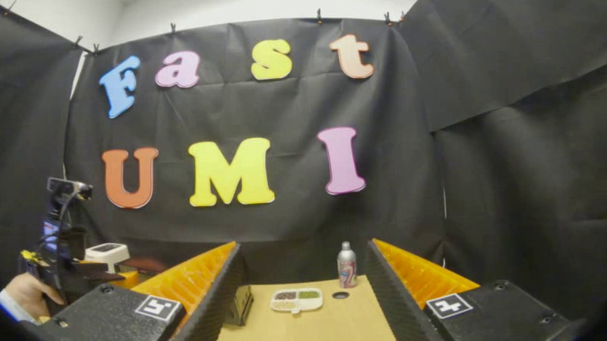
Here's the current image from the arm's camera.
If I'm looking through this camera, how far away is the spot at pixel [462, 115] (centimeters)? 82.0 centimeters
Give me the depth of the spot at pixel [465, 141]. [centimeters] 82.5 centimeters
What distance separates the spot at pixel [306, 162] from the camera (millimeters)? 1025 millimeters
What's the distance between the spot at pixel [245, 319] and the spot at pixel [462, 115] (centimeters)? 109.8 centimeters
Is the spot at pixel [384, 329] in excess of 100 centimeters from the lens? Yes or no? No
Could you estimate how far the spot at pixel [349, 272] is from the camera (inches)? 30.1 inches
